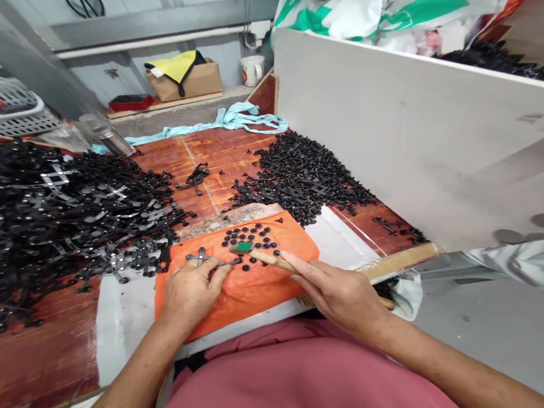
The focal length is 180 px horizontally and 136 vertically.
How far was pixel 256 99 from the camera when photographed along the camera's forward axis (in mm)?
648

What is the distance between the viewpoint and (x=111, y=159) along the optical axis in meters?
0.511

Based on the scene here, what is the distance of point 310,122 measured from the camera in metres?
0.564

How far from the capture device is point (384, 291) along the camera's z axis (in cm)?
91.5

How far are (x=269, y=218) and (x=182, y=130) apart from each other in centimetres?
58.4

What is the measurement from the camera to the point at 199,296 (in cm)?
25.1

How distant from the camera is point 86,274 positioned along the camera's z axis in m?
0.319

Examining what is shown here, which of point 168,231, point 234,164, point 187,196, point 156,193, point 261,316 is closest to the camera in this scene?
point 261,316

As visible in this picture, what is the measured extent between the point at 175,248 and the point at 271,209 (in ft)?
0.806

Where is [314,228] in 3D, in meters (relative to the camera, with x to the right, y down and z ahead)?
(0.094, 0.074, 0.430)

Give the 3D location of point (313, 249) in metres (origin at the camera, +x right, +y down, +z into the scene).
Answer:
(0.079, 0.122, 0.374)

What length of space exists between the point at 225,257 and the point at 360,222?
0.325 meters

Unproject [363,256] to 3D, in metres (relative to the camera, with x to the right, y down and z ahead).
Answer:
(0.182, 0.141, 0.394)

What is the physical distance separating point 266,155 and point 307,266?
1.482ft

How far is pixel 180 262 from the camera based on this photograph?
1.144ft

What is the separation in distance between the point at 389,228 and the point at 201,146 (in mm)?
639

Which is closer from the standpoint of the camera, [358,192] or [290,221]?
[290,221]

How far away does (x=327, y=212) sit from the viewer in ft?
1.498

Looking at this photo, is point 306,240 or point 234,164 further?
point 234,164

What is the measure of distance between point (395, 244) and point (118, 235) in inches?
24.70

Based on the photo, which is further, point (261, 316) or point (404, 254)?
point (404, 254)

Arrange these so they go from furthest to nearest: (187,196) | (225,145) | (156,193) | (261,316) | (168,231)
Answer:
(225,145)
(187,196)
(156,193)
(168,231)
(261,316)

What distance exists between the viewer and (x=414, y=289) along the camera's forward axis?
89.3 centimetres
